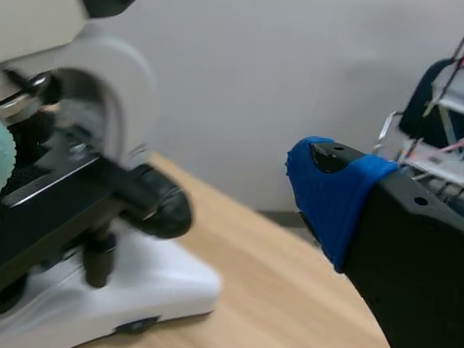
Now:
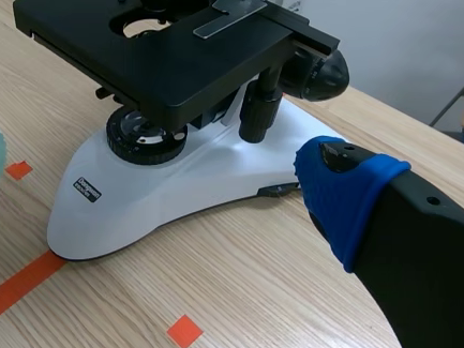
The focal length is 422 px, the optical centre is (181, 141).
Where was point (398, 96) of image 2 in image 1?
hidden
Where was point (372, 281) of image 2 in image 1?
on the gripper
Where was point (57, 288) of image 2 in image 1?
out of view
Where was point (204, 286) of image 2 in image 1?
out of view
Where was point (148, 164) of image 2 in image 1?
out of view
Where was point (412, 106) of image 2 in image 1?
hidden
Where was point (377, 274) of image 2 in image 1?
on the gripper
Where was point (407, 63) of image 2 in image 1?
hidden
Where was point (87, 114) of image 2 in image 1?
out of view
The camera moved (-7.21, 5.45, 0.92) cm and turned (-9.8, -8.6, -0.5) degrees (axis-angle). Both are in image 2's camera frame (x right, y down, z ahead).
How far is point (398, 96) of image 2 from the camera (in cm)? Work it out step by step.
In image 1: hidden, so can't triangulate
Depth by eye ≈ 144.1 cm
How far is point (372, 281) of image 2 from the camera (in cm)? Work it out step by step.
In image 1: it moves with the camera, so can't triangulate
Depth by eye ≈ 9.4 cm
